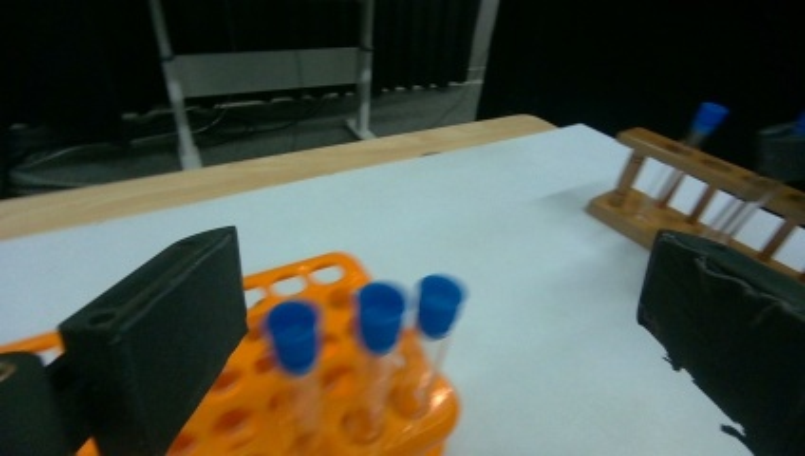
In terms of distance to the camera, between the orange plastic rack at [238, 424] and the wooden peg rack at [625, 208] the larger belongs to the wooden peg rack.
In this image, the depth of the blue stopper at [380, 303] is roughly 12 centimeters.
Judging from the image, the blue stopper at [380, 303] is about 2 centimeters long.
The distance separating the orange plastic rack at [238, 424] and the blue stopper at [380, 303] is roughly 9 centimeters.
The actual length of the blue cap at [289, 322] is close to 2 centimeters.
